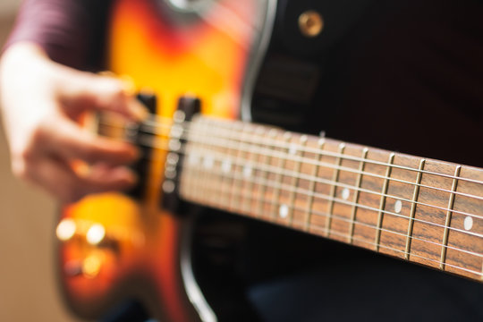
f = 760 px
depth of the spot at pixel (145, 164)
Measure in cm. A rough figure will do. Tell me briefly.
Looks like 61 cm.

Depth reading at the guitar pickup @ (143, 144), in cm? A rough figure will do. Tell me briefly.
Close to 61 cm.

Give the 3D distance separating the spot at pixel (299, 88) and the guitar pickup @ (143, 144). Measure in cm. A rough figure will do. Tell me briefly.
About 16 cm, straight-line.

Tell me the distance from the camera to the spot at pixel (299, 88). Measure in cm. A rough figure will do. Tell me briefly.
Close to 51 cm.

